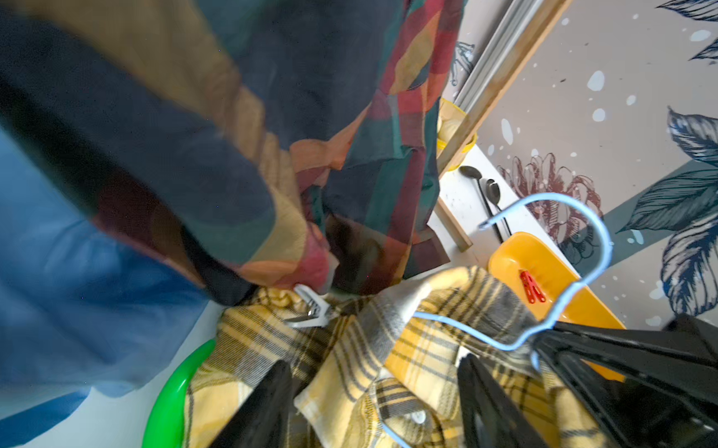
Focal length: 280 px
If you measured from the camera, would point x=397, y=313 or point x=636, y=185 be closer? point x=397, y=313
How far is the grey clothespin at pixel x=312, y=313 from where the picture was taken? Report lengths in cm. 24.5 centimeters
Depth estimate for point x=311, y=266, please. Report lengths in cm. 19.4 centimeters
